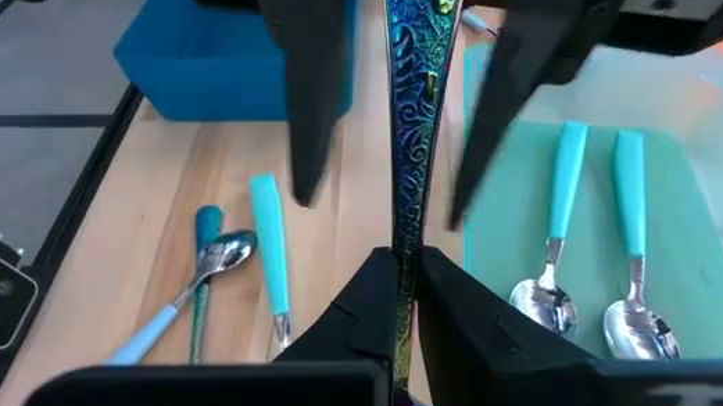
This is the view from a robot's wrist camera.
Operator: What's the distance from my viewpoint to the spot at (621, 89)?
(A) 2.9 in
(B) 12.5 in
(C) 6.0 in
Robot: (B) 12.5 in
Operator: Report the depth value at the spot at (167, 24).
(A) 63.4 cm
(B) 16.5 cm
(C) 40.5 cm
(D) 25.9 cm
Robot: (C) 40.5 cm
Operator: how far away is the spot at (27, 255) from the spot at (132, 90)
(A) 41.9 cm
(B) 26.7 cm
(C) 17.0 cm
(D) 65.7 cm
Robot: (C) 17.0 cm
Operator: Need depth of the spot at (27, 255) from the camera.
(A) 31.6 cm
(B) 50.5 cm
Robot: (A) 31.6 cm
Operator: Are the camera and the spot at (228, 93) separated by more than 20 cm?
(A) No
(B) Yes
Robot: (B) Yes
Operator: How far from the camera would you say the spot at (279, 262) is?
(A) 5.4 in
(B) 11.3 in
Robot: (B) 11.3 in
